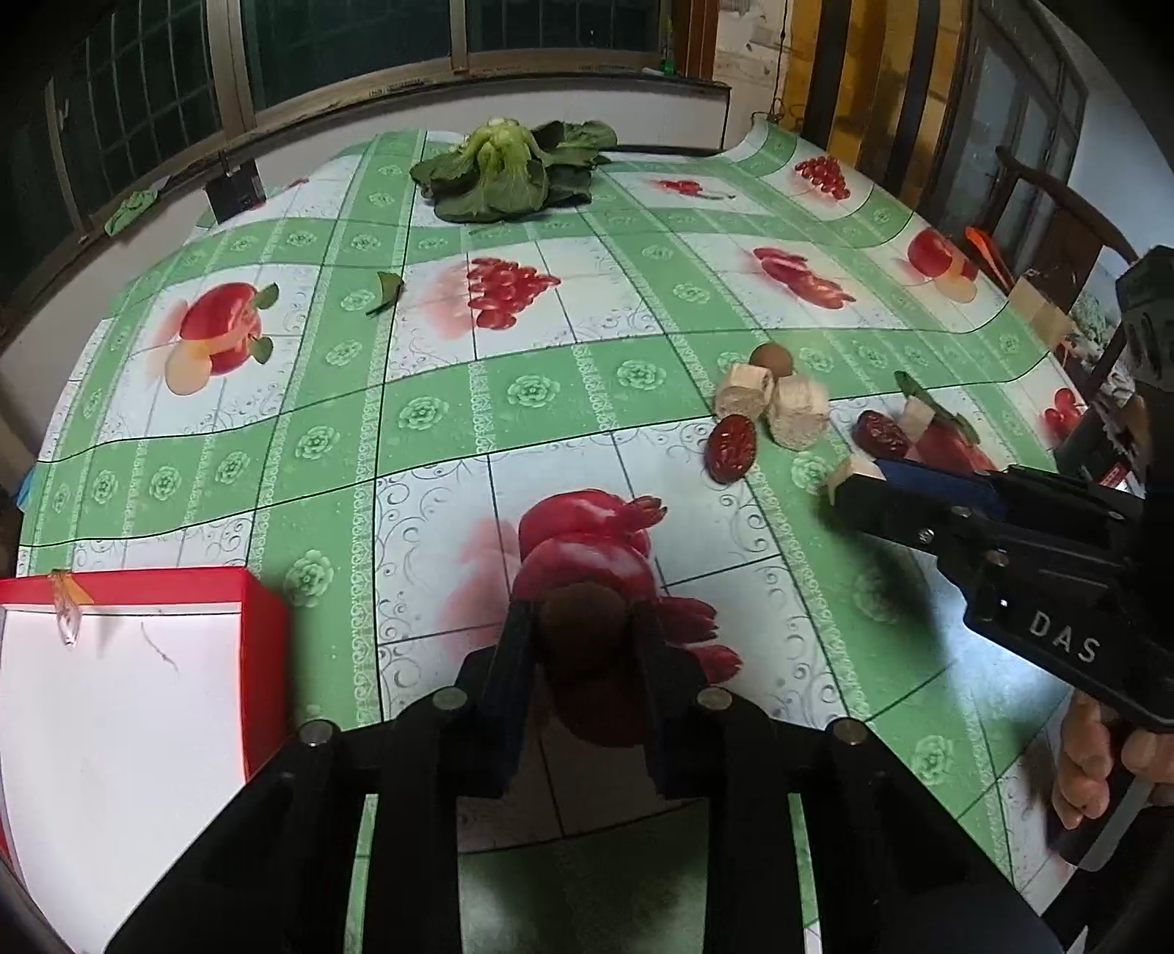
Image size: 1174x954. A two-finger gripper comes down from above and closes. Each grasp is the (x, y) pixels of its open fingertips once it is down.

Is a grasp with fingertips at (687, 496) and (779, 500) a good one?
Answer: No

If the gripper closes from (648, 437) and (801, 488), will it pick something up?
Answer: Yes

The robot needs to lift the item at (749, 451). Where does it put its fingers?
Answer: [[674, 445], [776, 467]]

